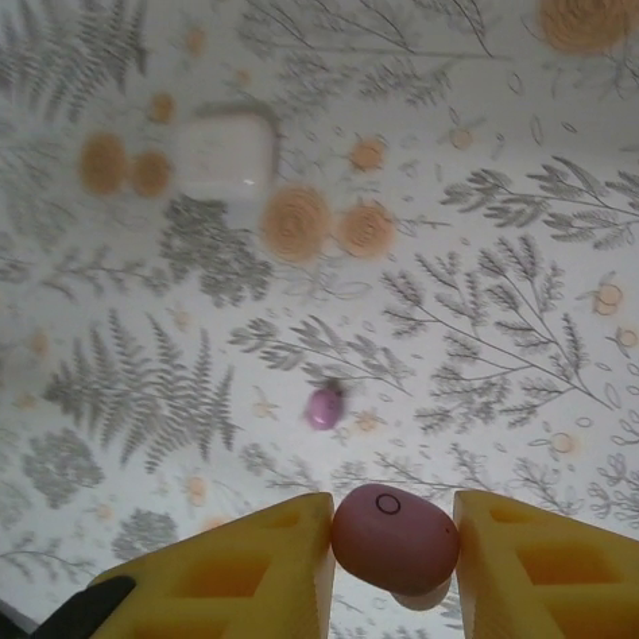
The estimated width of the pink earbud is 22 millimetres.
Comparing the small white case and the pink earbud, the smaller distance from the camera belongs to the pink earbud.
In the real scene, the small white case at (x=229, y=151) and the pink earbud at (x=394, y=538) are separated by 238 millimetres, point to point.
